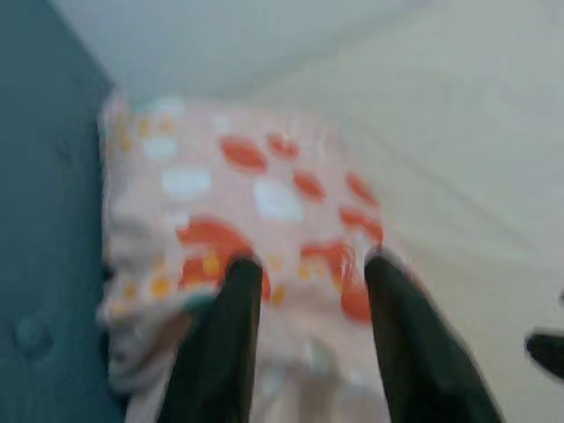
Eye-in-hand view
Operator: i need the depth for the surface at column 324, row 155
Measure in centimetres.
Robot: Roughly 43.1 centimetres
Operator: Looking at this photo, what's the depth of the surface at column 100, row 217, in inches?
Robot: Roughly 14.0 inches
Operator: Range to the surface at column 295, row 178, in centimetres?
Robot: Roughly 35.5 centimetres
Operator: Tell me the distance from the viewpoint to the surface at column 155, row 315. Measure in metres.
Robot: Roughly 0.172 metres
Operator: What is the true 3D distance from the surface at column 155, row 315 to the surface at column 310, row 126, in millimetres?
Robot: Roughly 374 millimetres
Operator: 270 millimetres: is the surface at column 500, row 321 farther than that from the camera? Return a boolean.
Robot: True
